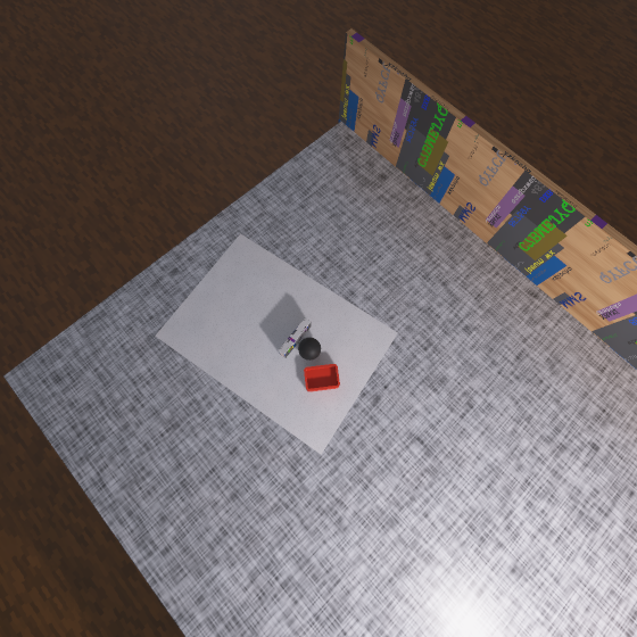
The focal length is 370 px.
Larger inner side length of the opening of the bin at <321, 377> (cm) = 7.3
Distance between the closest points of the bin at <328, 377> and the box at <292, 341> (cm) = 5.6
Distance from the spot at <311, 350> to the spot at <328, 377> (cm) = 8.5
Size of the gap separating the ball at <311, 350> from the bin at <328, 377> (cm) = 1.5
